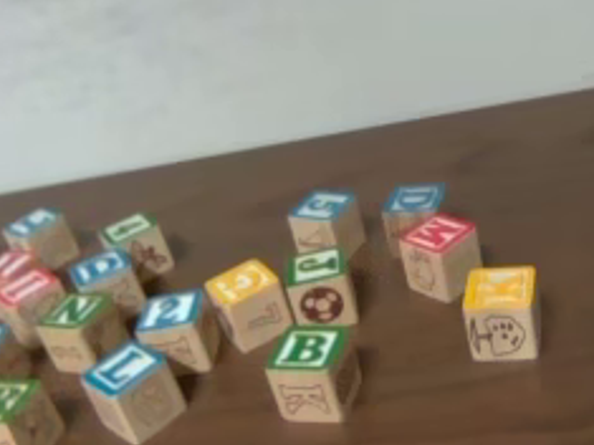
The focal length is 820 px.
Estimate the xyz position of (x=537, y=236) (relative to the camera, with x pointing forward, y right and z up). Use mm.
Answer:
(441, 133, -8)

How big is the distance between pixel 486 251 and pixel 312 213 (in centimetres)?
9.9

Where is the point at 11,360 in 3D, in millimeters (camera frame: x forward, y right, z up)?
(437, -142, -70)

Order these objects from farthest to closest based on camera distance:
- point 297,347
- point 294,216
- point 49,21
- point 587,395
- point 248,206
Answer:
point 49,21 > point 248,206 > point 294,216 > point 297,347 > point 587,395

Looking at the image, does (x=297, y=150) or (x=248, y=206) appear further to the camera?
(x=297, y=150)

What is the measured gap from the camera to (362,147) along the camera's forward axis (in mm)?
600

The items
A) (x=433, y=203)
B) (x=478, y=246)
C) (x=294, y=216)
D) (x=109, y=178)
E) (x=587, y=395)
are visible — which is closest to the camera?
(x=587, y=395)

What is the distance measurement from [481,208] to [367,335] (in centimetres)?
12.5

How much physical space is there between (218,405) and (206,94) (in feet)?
1.002

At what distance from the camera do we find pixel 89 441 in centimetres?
39.3

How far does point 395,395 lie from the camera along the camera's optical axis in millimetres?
361

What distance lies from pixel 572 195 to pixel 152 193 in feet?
1.000

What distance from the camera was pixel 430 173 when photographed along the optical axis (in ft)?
1.761

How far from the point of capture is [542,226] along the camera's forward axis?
44.7cm

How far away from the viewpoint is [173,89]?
63.4 centimetres

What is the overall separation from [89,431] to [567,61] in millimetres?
410

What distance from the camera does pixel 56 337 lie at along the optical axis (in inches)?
16.97

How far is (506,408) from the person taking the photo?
1.096ft

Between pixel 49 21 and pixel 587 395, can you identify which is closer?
pixel 587 395

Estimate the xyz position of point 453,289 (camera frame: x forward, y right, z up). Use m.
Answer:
(0.407, 0.080, -0.034)

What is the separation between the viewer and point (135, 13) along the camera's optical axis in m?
0.609

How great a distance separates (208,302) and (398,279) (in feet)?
0.329

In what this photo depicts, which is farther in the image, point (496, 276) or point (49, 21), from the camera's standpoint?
point (49, 21)
